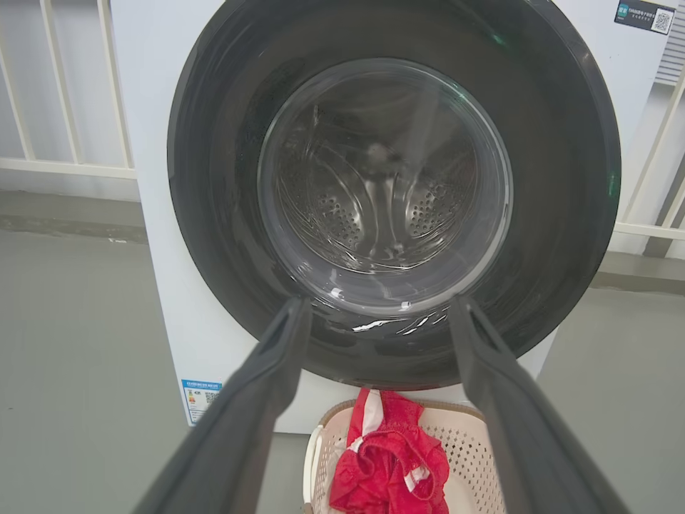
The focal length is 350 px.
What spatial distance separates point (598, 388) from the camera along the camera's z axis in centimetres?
88.1

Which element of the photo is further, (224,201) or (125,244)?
(125,244)

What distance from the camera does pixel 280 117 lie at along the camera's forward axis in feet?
1.586

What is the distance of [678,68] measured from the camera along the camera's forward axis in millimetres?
1142

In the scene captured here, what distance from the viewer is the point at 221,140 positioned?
0.471 meters

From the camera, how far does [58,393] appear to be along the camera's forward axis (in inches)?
28.86

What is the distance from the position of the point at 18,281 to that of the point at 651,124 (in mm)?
2228

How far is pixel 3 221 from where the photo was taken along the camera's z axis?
133.6 cm

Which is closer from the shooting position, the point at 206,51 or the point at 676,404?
the point at 206,51

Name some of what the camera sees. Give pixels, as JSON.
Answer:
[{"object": "drum", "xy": [379, 193]}]

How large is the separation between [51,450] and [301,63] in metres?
0.766

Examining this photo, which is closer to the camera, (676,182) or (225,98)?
(225,98)

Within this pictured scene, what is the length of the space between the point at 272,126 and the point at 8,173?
1681 millimetres

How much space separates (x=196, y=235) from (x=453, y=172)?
1.192 ft

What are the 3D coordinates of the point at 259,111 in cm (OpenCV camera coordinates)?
(-10.6, -18.9, 47.0)

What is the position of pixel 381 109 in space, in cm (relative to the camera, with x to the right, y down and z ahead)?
(5.4, -19.8, 47.3)

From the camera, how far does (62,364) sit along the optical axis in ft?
2.631

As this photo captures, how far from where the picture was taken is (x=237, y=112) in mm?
459
